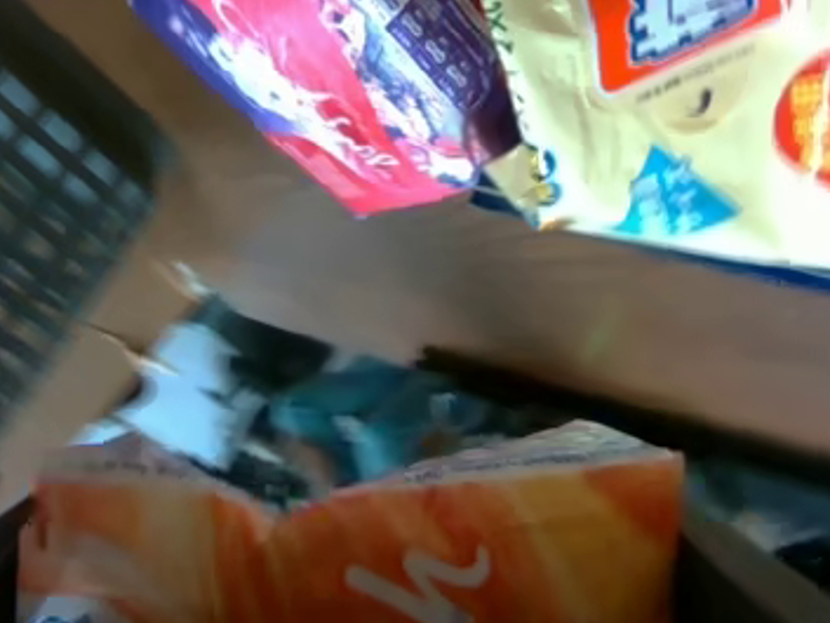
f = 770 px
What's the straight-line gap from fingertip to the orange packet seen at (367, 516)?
About 0.9 inches from the orange packet seen at (367, 516).
